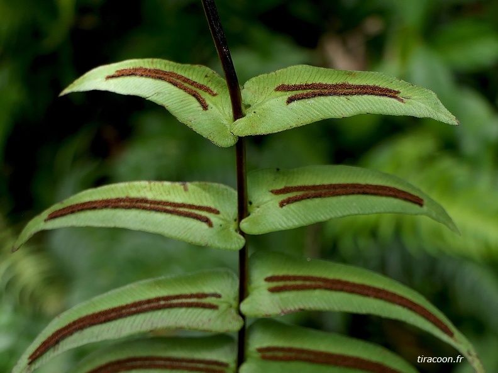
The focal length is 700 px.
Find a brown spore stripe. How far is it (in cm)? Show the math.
Location: (124, 313)
Opposite edges: (27, 358), (220, 294)
Size in pixels = sqrt((220 - 27)^2 + (358 - 294)^2) = 203 px
Real size: about 3.9 cm
Depth = focal length * real size / size in pixels = 700 * 3.9 / 203 = 13.4 cm
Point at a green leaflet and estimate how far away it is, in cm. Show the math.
Location: (150, 211)
Opposite edges: (35, 217), (235, 213)
Size in pixels = sqrt((235 - 35)^2 + (217 - 213)^2) = 200 px
Real size: about 3.9 cm
Depth = focal length * real size / size in pixels = 700 * 3.9 / 200 = 13.7 cm
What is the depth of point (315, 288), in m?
0.140
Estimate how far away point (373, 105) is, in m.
0.125
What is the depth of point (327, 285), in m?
0.140
